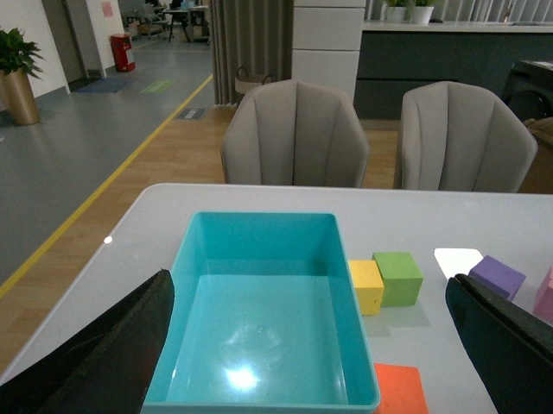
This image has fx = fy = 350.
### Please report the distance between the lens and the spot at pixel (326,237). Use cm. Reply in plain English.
Roughly 59.1 centimeters from the viewpoint.

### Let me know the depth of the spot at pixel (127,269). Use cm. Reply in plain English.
Maybe 62.3 centimeters.

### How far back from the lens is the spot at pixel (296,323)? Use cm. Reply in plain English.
Estimated at 52.0 centimeters.

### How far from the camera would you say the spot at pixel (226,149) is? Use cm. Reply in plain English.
The spot at pixel (226,149) sits about 94.4 centimeters away.

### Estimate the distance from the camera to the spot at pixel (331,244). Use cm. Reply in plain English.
The spot at pixel (331,244) sits about 57.2 centimeters away.

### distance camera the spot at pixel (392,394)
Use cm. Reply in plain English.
36.2 centimeters from the camera.

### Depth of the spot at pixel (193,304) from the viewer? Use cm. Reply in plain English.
Roughly 54.7 centimeters from the viewpoint.

